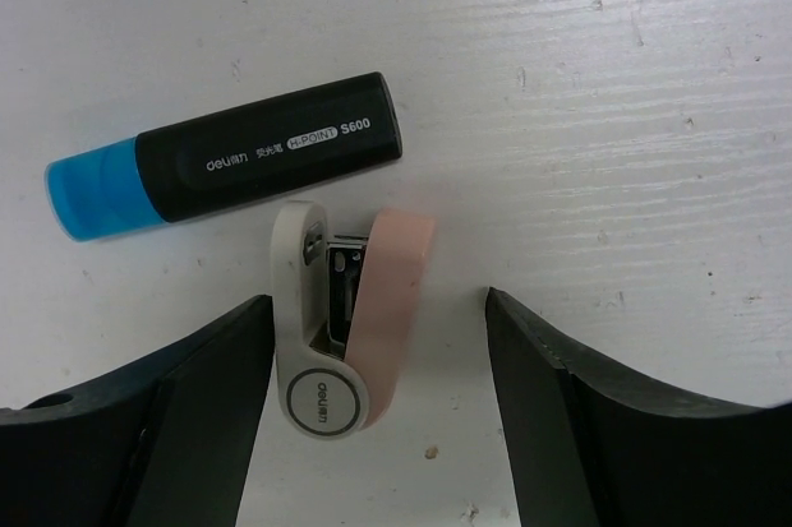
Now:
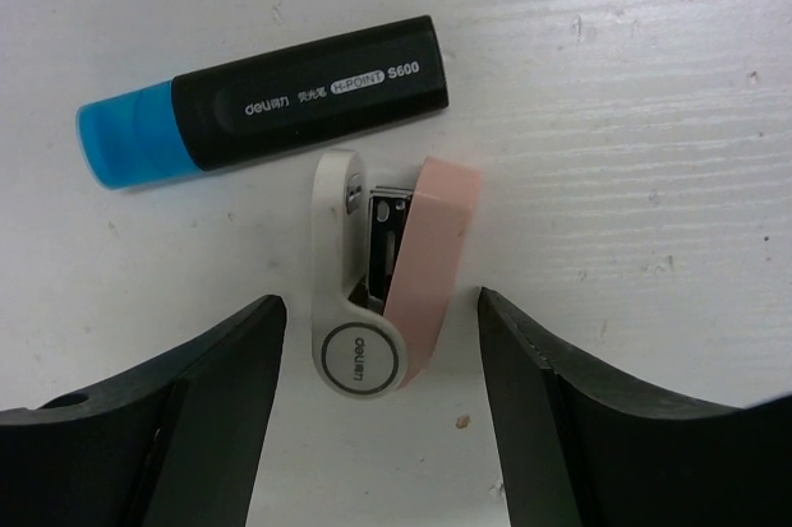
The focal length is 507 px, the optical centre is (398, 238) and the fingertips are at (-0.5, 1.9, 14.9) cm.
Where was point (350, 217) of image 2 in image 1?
[309, 267]
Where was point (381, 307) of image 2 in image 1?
[342, 351]
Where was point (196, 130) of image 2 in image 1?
[159, 186]
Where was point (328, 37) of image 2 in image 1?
[285, 94]
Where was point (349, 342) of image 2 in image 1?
[312, 387]
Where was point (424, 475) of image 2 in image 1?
[398, 503]
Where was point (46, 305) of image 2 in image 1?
[24, 350]
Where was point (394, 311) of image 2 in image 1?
[354, 357]
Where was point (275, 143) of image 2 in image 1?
[236, 196]
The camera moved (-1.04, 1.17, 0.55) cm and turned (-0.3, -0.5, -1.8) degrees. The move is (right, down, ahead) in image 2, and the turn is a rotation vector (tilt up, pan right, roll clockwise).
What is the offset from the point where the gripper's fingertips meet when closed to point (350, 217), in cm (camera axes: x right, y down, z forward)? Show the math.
Match in image 1: (309, 267)
Lens distortion: small
With the camera's turn undone = (309, 267) rotated by (0.3, 0.5, 1.8) degrees = (313, 262)
Disparity in y = 262 - 217 = 45 px
Pixels from centre = 262 - 238 = 24 px
Depth = (focal length · move down - pixels from centre · move ahead) / disparity = (507 · 1.17 - 24 · 0.55) / 45 = (593.19 - 13.2) / 45 = 579.99 / 45 = 12.9 cm
Right of the camera = (x - centre x) · depth / focal length = (350 - 398) · 12.9 / 507 = -1.2 cm
Down from the camera = (y - centre y) · depth / focal length = (217 - 238) · 12.9 / 507 = -0.5 cm
From the fingertips = (right, down, depth) - fingertips = (-1.2, -0.5, 12.9) - (-0.5, 1.9, 14.9) = (-0.7, -2.4, -2.0) cm
If I closed now, would that point be between the fingertips? no
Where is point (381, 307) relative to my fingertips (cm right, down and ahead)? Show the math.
Match in image 1: (342, 351)
Lens distortion: small
With the camera's turn undone = (342, 351) rotated by (0.3, 0.5, 1.8) degrees = (343, 346)
Disparity in y = 346 - 307 = 39 px
Pixels from centre = 346 - 238 = 108 px
Depth = (focal length · move down - pixels from centre · move ahead) / disparity = (507 · 1.17 - 108 · 0.55) / 39 = (593.19 - 59.4) / 39 = 533.79 / 39 = 13.7 cm
Right of the camera = (x - centre x) · depth / focal length = (381 - 398) · 13.7 / 507 = -0.5 cm
Down from the camera = (y - centre y) · depth / focal length = (307 - 238) · 13.7 / 507 = 1.9 cm
From the fingertips = (right, down, depth) - fingertips = (-0.5, 1.9, 13.7) - (-0.5, 1.9, 14.9) = (0.0, 0.0, -1.2) cm
If I closed now, would that point be between the fingertips? yes
